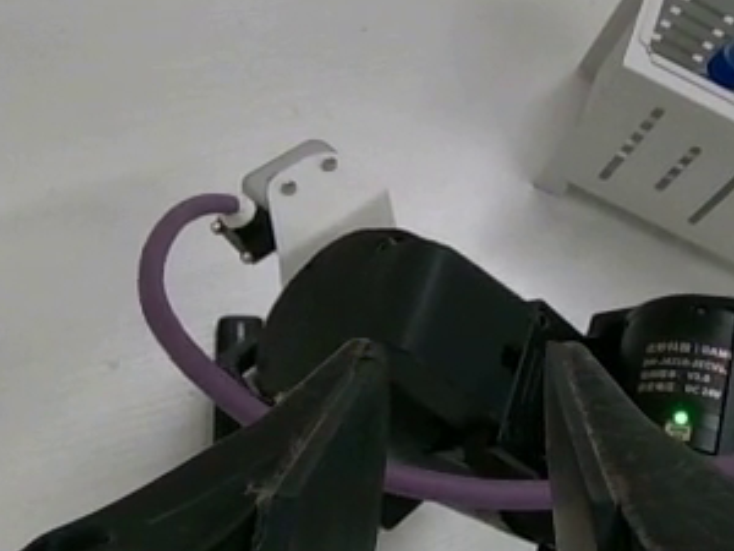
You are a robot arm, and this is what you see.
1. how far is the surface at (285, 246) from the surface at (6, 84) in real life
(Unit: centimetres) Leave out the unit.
27.5
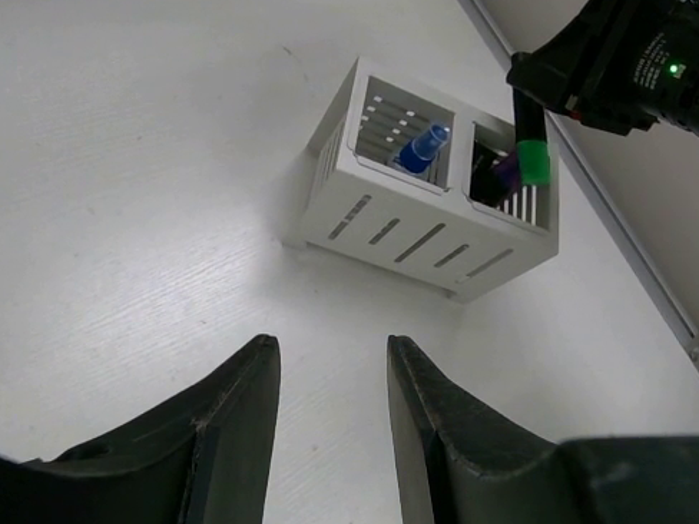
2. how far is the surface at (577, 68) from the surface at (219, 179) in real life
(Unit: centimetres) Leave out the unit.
29.3
